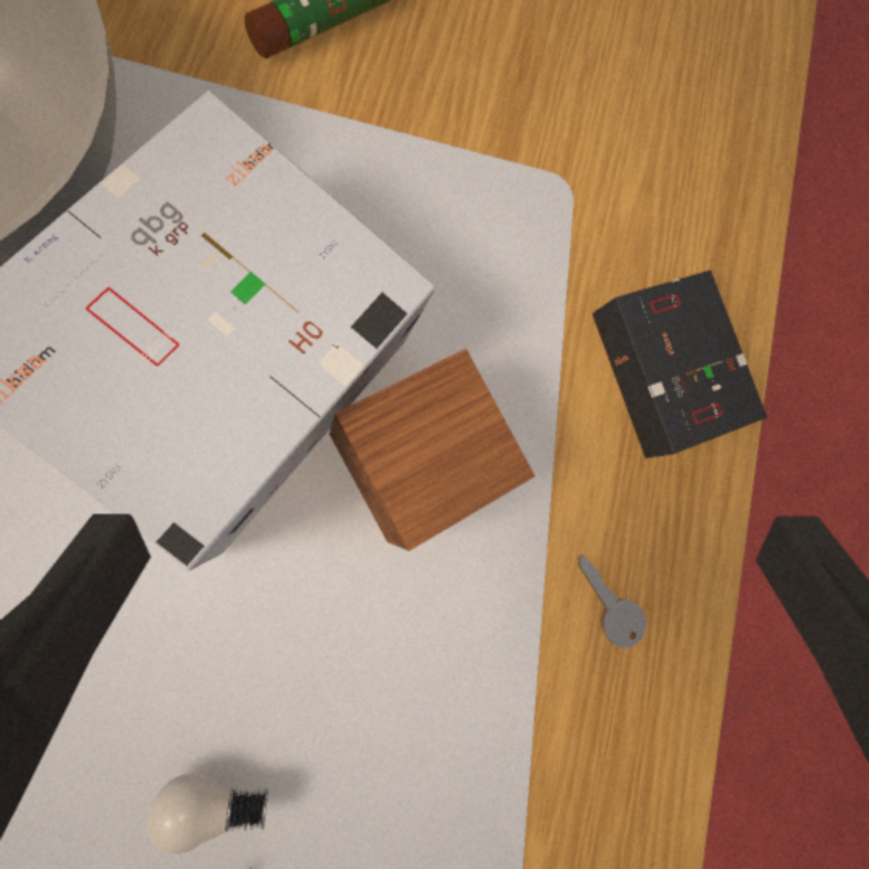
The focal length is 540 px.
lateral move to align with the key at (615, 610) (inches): right by 3
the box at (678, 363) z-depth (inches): 11
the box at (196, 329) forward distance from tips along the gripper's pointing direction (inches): 4
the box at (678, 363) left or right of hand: right
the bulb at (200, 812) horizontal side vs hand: left
